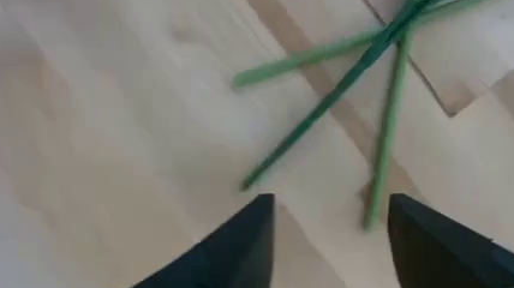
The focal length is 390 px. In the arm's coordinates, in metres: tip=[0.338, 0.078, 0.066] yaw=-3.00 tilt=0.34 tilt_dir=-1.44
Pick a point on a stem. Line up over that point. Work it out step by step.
Stem: at (328, 51)
Spot straight below the gripper: (325, 183)
Gap right in the picture ≈ 0.002 m
Gap up in the picture ≈ 0.063 m
Picture right, in the arm's axes = (cos(yaw), sin(yaw)) = (cos(-3.00), sin(-3.00)) = (-0.990, -0.141)
Picture up, in the arm's axes = (-sin(yaw), cos(yaw)) = (0.141, -0.990)
Move = gap right · picture right + gap up · picture up = 0.002 · (-0.990, -0.141) + 0.063 · (0.141, -0.990) = (0.007, -0.063) m
Goal = tip + move = (0.338, 0.078) + (0.007, -0.063) = (0.345, 0.015) m
Length of the move = √(0.007² + (-0.063)²) = 0.063 m
Lined up to begin with (within 0.02 m)? 0.063 ≥ 0.02, so no
